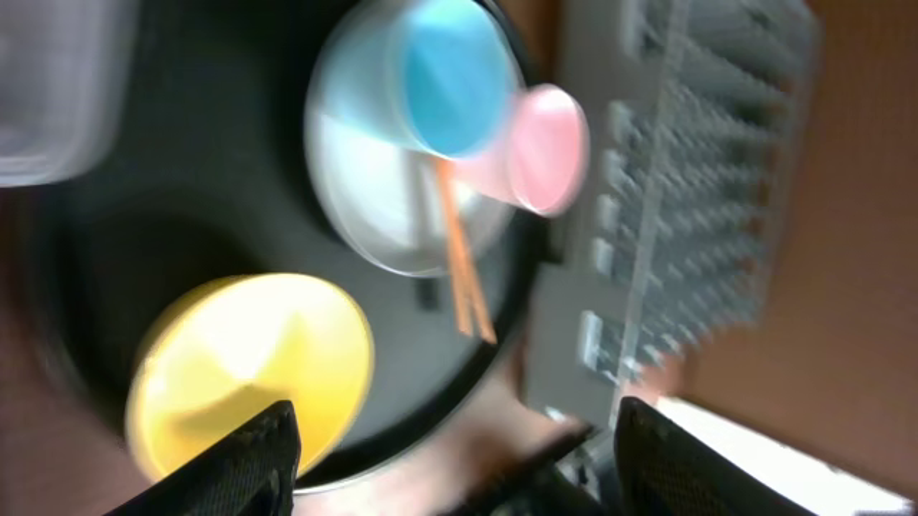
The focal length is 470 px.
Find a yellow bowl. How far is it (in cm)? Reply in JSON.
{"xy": [260, 341], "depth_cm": 27.6}
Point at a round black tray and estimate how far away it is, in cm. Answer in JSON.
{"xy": [192, 212], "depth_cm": 24.0}
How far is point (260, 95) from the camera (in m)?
0.25
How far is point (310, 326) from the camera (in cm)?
28.8
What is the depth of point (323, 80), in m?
0.26
